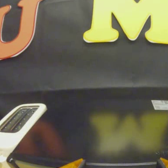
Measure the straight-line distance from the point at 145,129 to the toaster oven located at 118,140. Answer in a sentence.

I'd say 5.0 cm.

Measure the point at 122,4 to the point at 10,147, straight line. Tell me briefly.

Estimated: 56.4 cm.

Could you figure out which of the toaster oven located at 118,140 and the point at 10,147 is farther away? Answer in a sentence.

The point at 10,147 lies farther out.

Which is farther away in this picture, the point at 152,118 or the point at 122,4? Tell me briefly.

Farther: the point at 122,4

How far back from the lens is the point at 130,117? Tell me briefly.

22.8 cm from the camera.

